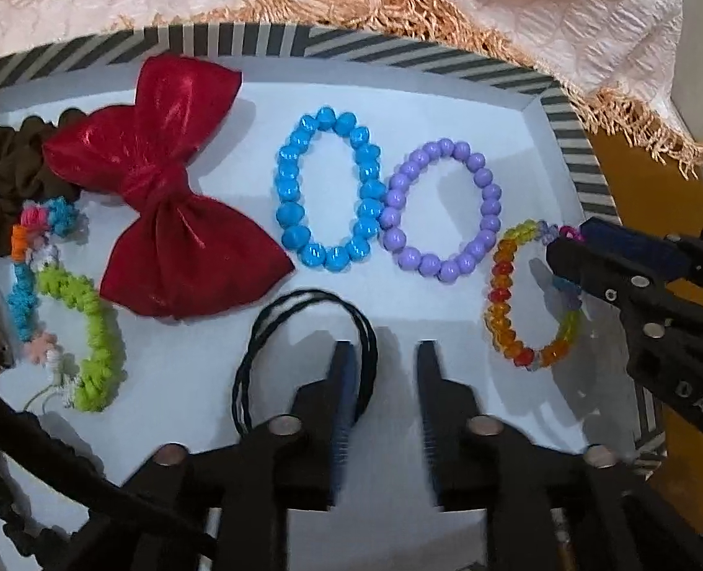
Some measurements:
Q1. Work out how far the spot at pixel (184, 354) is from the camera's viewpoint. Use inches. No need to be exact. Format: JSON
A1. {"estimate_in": 5}

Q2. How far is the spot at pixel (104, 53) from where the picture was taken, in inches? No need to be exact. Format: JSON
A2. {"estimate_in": 5}

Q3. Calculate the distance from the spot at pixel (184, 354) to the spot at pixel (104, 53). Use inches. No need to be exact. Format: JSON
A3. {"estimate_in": 5}

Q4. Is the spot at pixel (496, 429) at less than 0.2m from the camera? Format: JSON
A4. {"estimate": true}

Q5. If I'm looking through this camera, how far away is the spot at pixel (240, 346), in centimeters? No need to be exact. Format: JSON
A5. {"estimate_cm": 13}

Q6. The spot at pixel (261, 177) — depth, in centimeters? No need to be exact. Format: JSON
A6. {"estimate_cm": 15}

